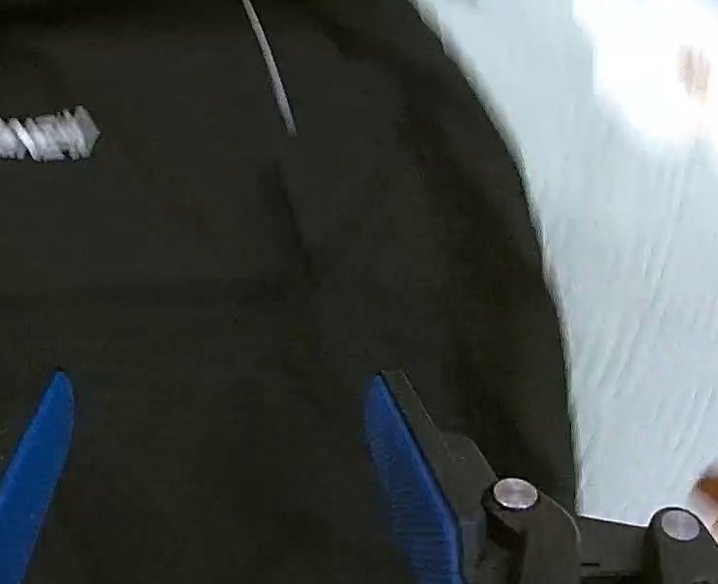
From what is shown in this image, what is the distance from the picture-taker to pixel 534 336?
200mm

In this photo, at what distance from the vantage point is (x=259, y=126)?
0.702 ft

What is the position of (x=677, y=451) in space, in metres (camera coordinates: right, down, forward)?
(0.130, 0.065, 0.211)

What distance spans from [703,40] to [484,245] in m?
0.228

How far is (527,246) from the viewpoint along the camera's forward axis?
0.688 feet

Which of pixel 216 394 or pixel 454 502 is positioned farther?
pixel 216 394

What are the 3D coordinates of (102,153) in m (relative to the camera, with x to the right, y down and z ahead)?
(-0.095, -0.052, 0.206)

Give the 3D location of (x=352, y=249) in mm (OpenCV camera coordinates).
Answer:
(-2, -14, 201)

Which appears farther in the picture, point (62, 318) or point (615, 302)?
point (615, 302)

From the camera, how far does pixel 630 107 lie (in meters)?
0.264

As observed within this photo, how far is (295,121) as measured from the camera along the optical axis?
21.5cm

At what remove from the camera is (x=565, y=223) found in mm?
237

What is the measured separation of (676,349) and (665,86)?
13.8 centimetres

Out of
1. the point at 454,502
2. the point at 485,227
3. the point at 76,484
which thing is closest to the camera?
the point at 454,502

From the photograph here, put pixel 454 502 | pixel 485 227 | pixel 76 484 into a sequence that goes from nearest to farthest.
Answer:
pixel 454 502 → pixel 76 484 → pixel 485 227

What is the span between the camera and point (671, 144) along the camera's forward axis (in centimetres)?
26.0

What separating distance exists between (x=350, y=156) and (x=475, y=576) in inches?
6.53

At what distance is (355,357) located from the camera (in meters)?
0.191

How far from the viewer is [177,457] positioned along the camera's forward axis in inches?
6.87

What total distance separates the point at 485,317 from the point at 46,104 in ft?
0.618

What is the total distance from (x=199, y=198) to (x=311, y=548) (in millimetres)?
123

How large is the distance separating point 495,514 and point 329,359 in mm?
115
